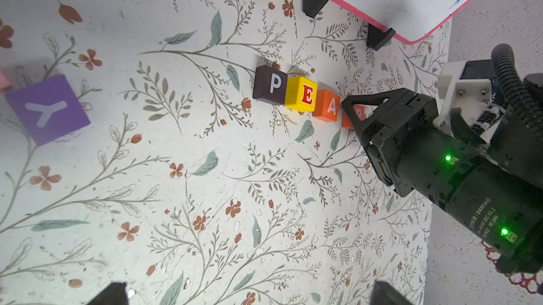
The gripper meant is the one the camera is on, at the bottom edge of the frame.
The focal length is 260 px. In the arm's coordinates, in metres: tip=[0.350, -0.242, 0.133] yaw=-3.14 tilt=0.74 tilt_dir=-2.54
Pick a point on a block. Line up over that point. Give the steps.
Block: pixel (329, 107)
Spot straight below the gripper: (151, 208)
Gap right in the picture ≈ 0.198 m
Gap up in the picture ≈ 0.082 m
Picture right, in the arm's axes = (cos(yaw), sin(yaw)) = (cos(-3.14), sin(-3.14)) = (-1.000, -0.002)
Picture up, in the arm's axes = (-sin(yaw), cos(yaw)) = (0.002, -1.000)
Move = gap right × picture right + gap up × picture up = 0.198 × (-1.000, -0.002) + 0.082 × (0.002, -1.000) = (-0.198, -0.082) m
New position = tip + move = (0.350, -0.242) + (-0.198, -0.082) = (0.152, -0.324) m
Length of the move = √((-0.198)² + (-0.082)²) = 0.214 m
Lined up to begin with (within 0.02 m)? 0.214 ≥ 0.02, so no
